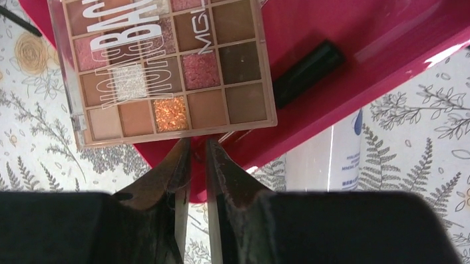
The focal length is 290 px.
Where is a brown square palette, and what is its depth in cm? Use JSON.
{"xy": [164, 59], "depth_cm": 14.1}
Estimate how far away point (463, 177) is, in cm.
18.1
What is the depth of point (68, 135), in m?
0.271
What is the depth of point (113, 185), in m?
0.265
